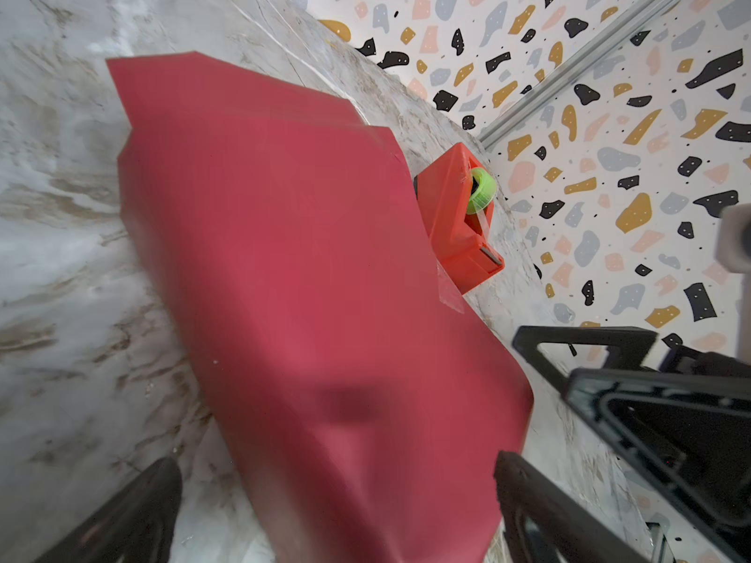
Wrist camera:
Q: To center the green tape roll on the gripper's axis, what sideways and vertical motion is required? Give it in centimetres. Tell me briefly.
A: 15.5 cm right and 3.9 cm up, then it's aligned.
Q: How far is it, along the gripper's heading, from the fingertips to the green tape roll? Give it in centimetres. Tell me briefly.
A: Close to 26.7 cm.
